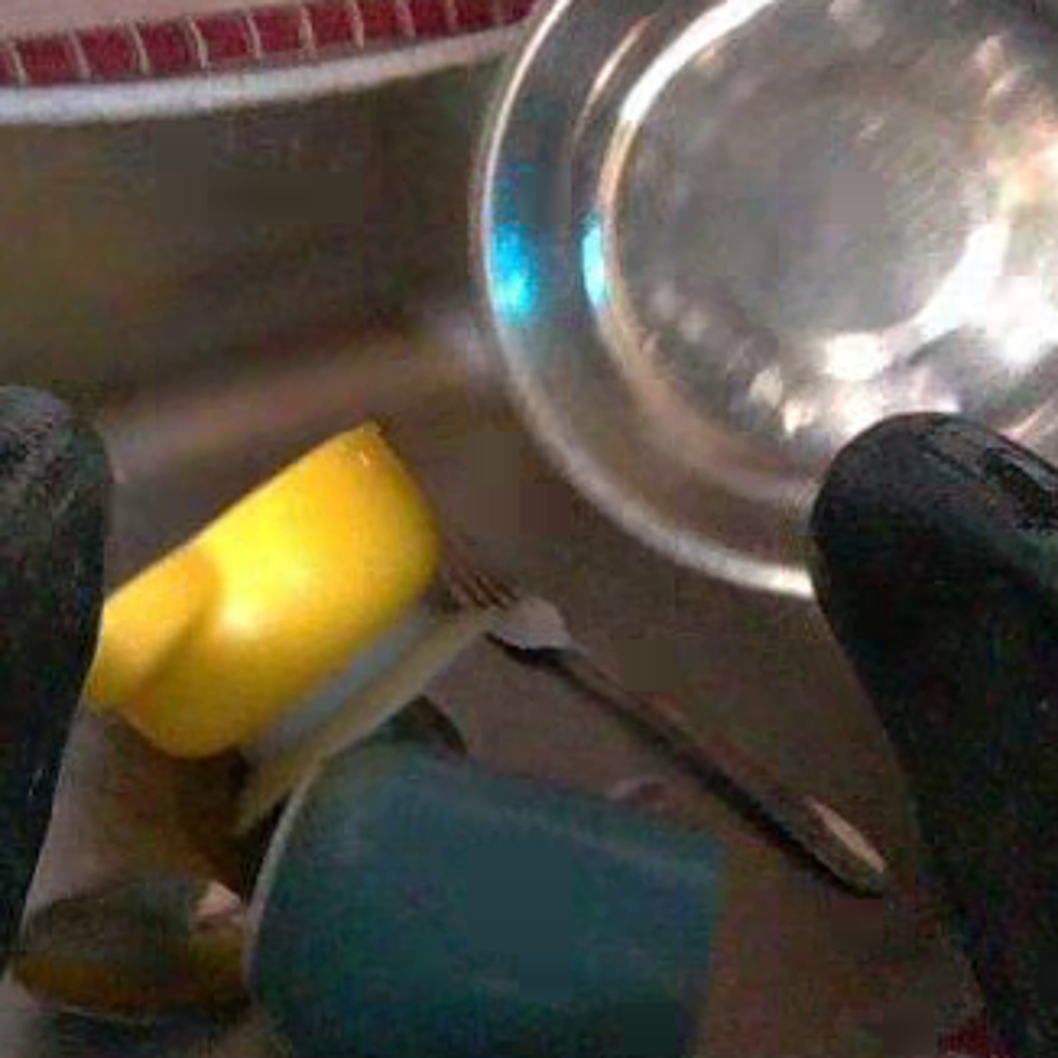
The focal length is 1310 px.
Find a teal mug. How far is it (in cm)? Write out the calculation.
Position in the image: (494, 949)
Edge pixels: (265, 867), (698, 1033)
Apparent span = sqrt((698 - 265)^2 + (1033 - 867)^2) = 464 px
Real span: about 9.6 cm
Distance from the camera = focal length * real span / apparent span = 1310 * 9.6 / 464 = 27.1 cm
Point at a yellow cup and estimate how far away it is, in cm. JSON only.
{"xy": [270, 592], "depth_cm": 32.2}
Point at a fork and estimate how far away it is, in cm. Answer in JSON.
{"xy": [653, 725], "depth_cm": 40.4}
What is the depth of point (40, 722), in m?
0.09
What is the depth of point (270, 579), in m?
0.32
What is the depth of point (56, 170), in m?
0.38
